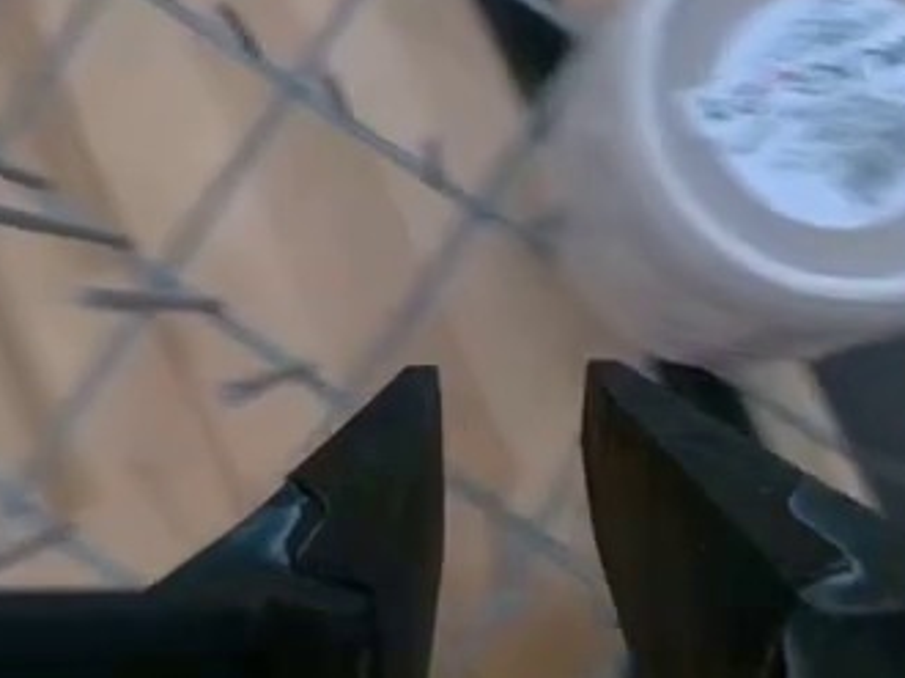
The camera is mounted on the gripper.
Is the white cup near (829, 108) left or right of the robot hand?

Right.

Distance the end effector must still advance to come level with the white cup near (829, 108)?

Approximately 2.4in.

